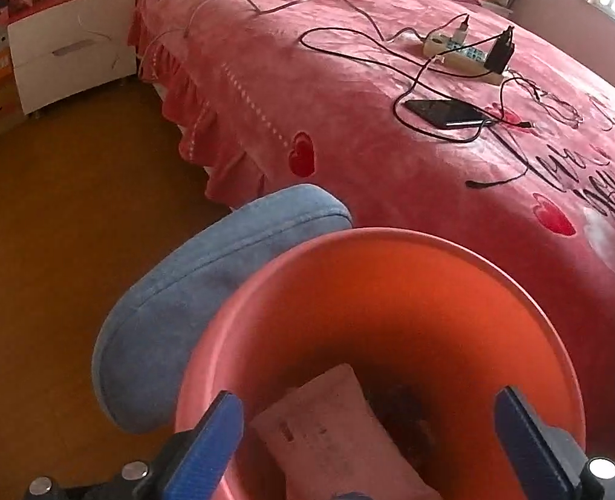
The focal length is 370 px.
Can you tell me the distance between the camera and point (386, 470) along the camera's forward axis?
0.239 metres

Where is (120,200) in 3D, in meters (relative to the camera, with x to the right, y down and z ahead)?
(-0.509, -0.143, 0.909)

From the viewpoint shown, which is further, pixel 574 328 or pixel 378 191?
pixel 378 191

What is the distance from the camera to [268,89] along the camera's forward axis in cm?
51.2

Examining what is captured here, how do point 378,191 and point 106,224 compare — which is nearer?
point 378,191

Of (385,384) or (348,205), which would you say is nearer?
(385,384)

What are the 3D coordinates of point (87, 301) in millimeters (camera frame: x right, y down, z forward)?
(-490, 96, 710)

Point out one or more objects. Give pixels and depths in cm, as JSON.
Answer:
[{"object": "pink bin", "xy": [374, 287], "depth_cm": 23.7}]

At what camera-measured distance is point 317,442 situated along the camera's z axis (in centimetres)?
25.5

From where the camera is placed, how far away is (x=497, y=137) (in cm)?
41.8

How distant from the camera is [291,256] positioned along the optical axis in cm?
19.4

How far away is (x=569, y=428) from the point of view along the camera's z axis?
0.511ft

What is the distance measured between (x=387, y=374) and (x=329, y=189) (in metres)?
0.220

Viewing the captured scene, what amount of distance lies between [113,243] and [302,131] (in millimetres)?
602

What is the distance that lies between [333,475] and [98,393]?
17.8 cm

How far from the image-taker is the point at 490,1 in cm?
205.4

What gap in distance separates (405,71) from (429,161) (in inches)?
9.53

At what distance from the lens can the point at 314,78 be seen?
472 millimetres
